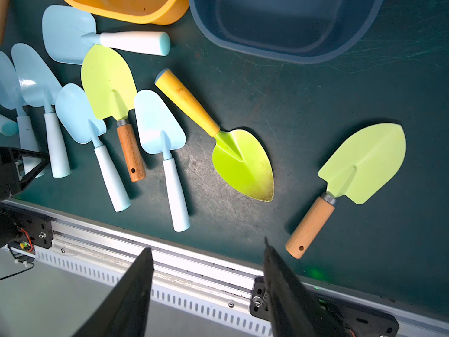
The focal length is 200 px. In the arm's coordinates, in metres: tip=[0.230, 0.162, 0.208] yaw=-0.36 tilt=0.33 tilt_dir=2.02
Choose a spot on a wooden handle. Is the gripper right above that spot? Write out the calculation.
Wooden handle: at (315, 218)
Going straight down, the gripper lands at: (242, 151)
Gap right in the picture ≈ 0.097 m
Gap up in the picture ≈ -0.074 m
Picture right, in the arm's axes = (cos(yaw), sin(yaw)) = (cos(-0.36), sin(-0.36)) = (0.936, -0.352)
Picture up, in the arm's axes = (-sin(yaw), cos(yaw)) = (0.352, 0.936)
Move = gap right × picture right + gap up × picture up = 0.097 × (0.936, -0.352) + (-0.074) × (0.352, 0.936) = (0.065, -0.103) m
Target = tip + move = (0.230, 0.162) + (0.065, -0.103) = (0.295, 0.059) m
Distance to move = √(0.065² + (-0.103)²) = 0.122 m
Lined up (within 0.02 m)? 0.122 ≥ 0.02, so no
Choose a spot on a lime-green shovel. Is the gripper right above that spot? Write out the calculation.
Lime-green shovel: at (366, 161)
Going straight down, the gripper lands at: (242, 151)
Gap right in the picture ≈ 0.149 m
Gap up in the picture ≈ -0.003 m
Picture right, in the arm's axes = (cos(yaw), sin(yaw)) = (cos(-0.36), sin(-0.36)) = (0.936, -0.352)
Picture up, in the arm's axes = (-sin(yaw), cos(yaw)) = (0.352, 0.936)
Move = gap right × picture right + gap up × picture up = 0.149 × (0.936, -0.352) + (-0.003) × (0.352, 0.936) = (0.138, -0.055) m
Target = tip + move = (0.230, 0.162) + (0.138, -0.055) = (0.368, 0.107) m
Distance to move = √(0.138² + (-0.055)²) = 0.149 m
Lined up (within 0.02 m)? 0.149 ≥ 0.02, so no
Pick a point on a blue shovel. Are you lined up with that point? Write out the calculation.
Blue shovel: at (84, 126)
Going straight down, the gripper lands at: (242, 151)
Gap right in the picture ≈ -0.252 m
Gap up in the picture ≈ 0.025 m
Picture right, in the arm's axes = (cos(yaw), sin(yaw)) = (cos(-0.36), sin(-0.36)) = (0.936, -0.352)
Picture up, in the arm's axes = (-sin(yaw), cos(yaw)) = (0.352, 0.936)
Move = gap right × picture right + gap up × picture up = -0.252 × (0.936, -0.352) + 0.025 × (0.352, 0.936) = (-0.227, 0.112) m
Target = tip + move = (0.230, 0.162) + (-0.227, 0.112) = (0.003, 0.274) m
Distance to move = √((-0.227)² + 0.112²) = 0.253 m
Lined up (within 0.02 m)? 0.253 ≥ 0.02, so no
